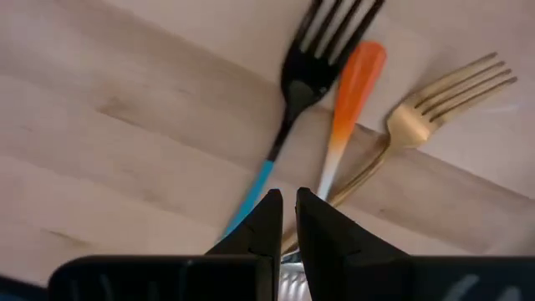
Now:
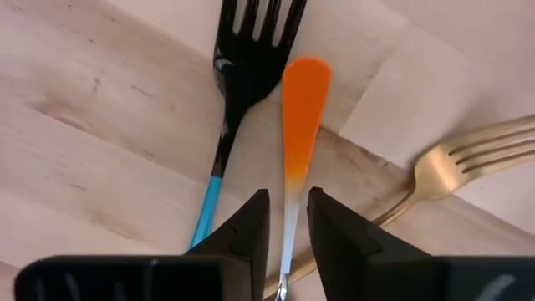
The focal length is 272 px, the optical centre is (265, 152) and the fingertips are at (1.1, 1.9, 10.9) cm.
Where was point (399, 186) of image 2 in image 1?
[377, 142]
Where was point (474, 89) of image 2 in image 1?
[430, 53]
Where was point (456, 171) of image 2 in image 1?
[424, 121]
